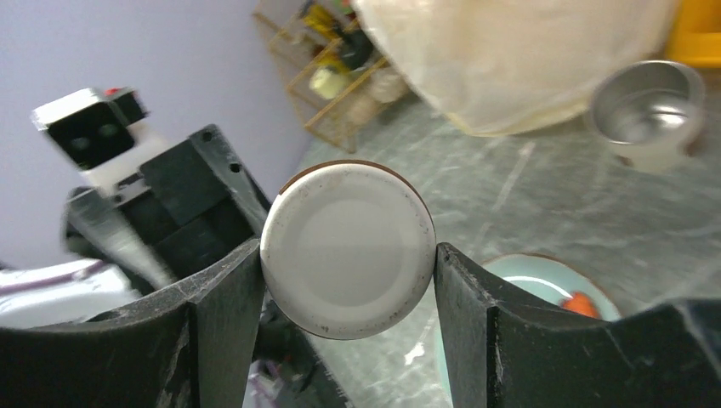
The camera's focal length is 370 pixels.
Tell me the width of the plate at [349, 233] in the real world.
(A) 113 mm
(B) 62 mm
(B) 62 mm
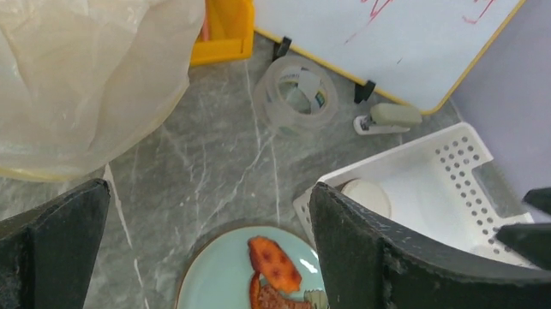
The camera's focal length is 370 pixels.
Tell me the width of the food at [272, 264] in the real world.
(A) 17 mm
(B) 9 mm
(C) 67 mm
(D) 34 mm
(D) 34 mm
